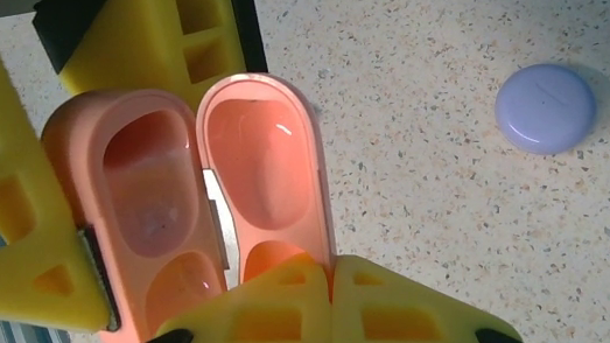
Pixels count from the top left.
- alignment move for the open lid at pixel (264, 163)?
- left by 1.3 cm, then up by 2.5 cm
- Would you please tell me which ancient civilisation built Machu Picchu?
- The Inca
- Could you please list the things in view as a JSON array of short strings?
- ["open pink case", "round lavender object", "yellow gripper fingers", "speckled surface"]
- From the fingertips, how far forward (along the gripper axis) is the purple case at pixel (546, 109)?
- around 14.5 cm
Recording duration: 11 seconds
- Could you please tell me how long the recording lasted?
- 11 seconds
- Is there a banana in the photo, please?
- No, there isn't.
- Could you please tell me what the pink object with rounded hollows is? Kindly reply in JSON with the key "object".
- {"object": "open case"}
